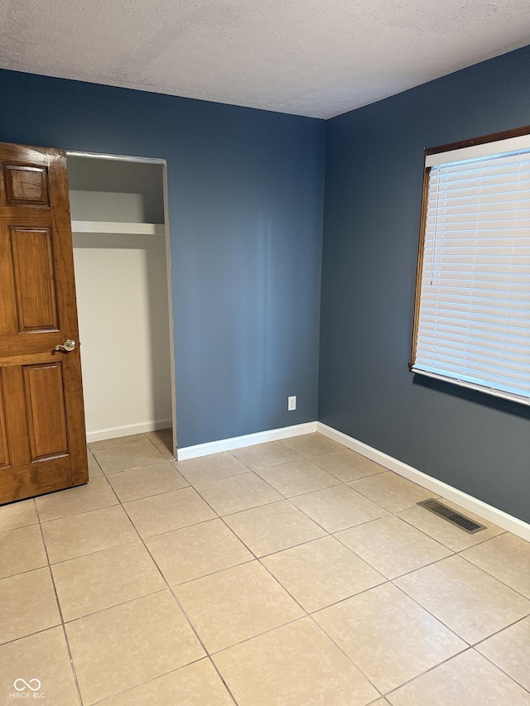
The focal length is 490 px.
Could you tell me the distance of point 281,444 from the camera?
3.93m

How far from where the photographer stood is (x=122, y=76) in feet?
9.18

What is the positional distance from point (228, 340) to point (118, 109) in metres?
1.66

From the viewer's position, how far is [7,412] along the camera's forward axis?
288 cm

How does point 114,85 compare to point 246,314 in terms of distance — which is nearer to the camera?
point 114,85

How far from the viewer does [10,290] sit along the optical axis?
278 cm

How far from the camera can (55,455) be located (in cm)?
307

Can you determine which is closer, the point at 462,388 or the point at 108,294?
the point at 462,388

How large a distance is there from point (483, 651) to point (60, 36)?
3.21 metres

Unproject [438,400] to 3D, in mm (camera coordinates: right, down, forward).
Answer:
(1077, 293, 3037)

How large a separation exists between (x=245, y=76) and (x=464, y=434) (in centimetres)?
244

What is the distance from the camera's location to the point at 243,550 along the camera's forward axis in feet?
8.27

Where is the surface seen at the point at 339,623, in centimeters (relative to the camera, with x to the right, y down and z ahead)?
(31, 112, 203)

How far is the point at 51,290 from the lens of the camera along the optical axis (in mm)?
2914

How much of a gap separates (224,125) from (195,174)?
1.31ft

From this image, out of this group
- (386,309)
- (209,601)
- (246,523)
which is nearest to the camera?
(209,601)

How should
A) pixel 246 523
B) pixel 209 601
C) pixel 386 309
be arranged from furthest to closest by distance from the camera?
pixel 386 309
pixel 246 523
pixel 209 601

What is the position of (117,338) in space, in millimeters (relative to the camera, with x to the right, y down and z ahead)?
(-1192, -120, 3943)

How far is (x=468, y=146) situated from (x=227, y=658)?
274 cm

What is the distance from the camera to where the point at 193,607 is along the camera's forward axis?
83.2 inches

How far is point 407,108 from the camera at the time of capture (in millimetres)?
3059

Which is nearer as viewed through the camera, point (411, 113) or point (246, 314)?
point (411, 113)

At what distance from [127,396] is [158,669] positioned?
2.52 meters
